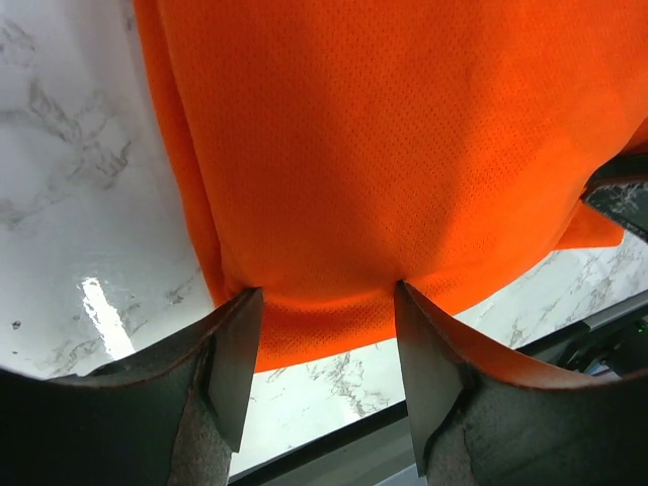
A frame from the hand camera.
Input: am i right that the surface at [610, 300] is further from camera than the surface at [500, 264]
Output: yes
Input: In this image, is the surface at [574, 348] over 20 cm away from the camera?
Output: yes
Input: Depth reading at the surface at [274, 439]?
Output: 23.9 cm
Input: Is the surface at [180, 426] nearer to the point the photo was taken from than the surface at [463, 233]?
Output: yes
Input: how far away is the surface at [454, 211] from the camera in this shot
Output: 14.8 cm
